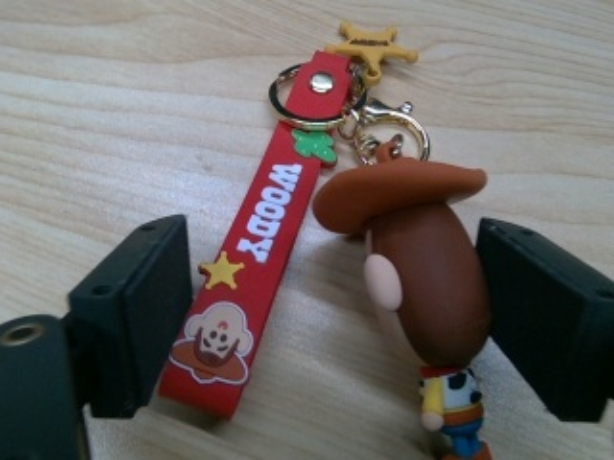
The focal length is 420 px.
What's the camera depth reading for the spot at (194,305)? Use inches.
~3 inches
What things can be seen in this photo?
A keychain with a figurine, a tabletop and black gripper fingers.
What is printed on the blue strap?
The strap is red; it says WOODY.
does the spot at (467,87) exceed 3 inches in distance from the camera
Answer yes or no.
yes
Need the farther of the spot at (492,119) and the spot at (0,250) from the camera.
the spot at (492,119)
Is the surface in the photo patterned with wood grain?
Yes, the surface has a light wood grain.
